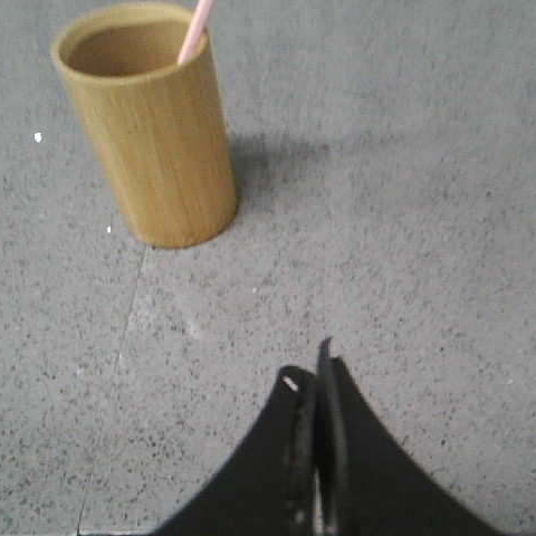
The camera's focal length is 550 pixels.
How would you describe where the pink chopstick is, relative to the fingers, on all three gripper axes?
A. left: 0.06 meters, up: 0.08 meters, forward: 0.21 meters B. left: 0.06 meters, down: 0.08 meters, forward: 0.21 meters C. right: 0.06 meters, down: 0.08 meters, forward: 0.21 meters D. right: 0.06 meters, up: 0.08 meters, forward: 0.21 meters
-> A
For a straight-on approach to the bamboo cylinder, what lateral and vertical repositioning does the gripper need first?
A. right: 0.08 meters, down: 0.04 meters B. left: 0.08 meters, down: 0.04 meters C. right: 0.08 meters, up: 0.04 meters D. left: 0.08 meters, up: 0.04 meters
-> D
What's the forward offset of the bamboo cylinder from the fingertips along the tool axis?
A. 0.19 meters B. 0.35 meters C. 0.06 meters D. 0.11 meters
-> A
